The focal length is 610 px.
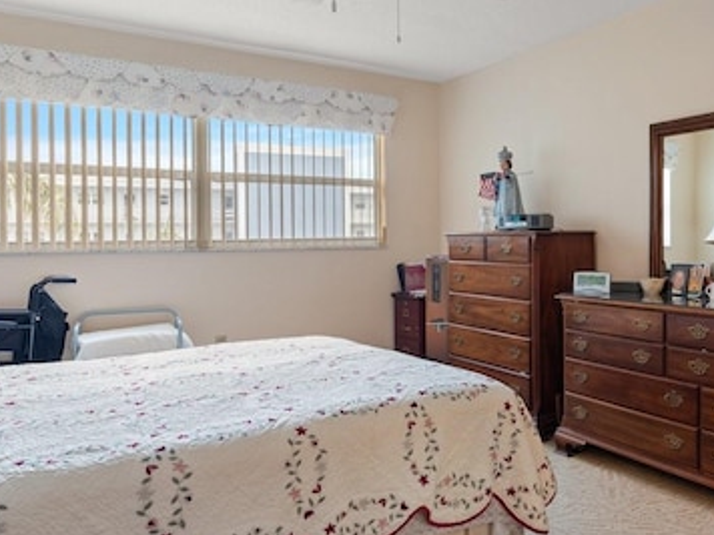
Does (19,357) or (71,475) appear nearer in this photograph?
(71,475)

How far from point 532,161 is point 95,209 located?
3030 mm

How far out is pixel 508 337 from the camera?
3812 mm

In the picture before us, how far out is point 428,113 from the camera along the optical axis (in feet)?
17.7

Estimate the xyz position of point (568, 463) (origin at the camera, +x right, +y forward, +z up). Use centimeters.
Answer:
(118, 322, -109)

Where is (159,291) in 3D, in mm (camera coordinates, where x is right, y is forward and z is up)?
(-1342, 4517, -168)

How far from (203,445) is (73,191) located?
3121 mm

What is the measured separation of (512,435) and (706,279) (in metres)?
1.66

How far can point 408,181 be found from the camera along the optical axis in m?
5.33

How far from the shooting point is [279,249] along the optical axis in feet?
16.0

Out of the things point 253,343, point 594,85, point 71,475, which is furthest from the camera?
point 594,85

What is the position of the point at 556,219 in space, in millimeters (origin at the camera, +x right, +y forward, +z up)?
(1422, 4130, 341)

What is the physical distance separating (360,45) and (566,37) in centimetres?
146

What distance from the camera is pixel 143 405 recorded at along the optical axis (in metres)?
2.13

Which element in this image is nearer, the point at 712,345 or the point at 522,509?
the point at 522,509

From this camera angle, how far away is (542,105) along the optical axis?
4.20 metres

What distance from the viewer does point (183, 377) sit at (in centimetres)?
251

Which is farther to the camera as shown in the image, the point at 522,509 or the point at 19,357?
the point at 19,357

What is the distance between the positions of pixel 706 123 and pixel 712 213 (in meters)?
0.49

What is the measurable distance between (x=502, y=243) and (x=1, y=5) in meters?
3.34

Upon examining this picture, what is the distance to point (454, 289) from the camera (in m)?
4.29

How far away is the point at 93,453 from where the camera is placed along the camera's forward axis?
167cm

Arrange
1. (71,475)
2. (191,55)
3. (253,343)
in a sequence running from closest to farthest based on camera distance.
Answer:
(71,475)
(253,343)
(191,55)
